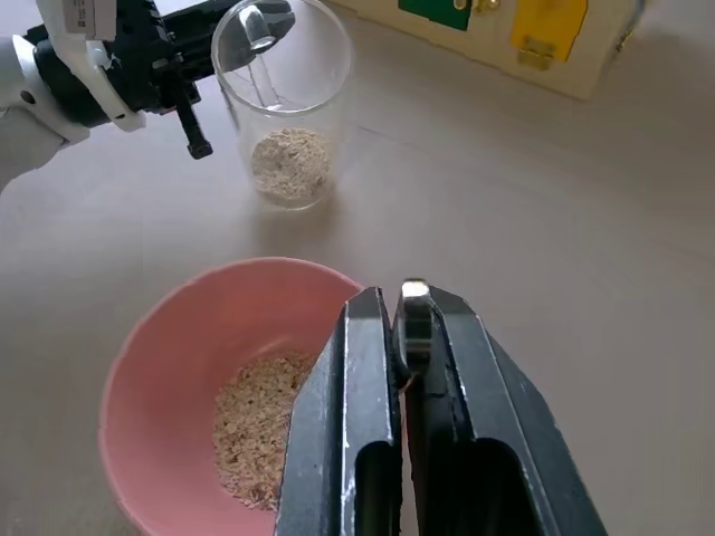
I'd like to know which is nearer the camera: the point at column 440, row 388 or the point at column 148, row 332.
Going with the point at column 440, row 388.

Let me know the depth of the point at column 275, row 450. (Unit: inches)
It's roughly 9.2 in from the lens.

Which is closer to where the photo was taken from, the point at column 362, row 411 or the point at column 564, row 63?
Pretty sure it's the point at column 362, row 411.

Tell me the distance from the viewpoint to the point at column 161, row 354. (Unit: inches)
9.0 in.

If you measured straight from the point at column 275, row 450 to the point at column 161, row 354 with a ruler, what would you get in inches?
It comes to 3.1 in.

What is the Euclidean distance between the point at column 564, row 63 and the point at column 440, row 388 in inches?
I'd say 14.2 in.

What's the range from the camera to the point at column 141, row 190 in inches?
The camera is 12.8 in from the point at column 141, row 190.

